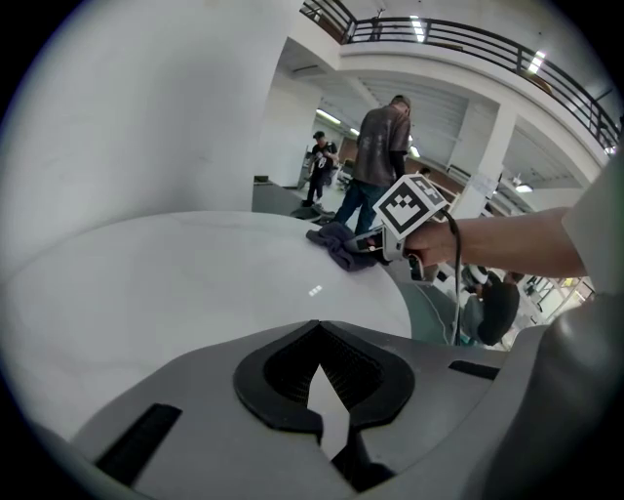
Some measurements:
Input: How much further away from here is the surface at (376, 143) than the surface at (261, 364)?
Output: 0.81 meters.
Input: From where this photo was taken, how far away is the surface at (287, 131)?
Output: 2.84 meters.
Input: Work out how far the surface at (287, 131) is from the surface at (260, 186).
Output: 1.45 meters.
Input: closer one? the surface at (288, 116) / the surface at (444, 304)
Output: The surface at (444, 304).
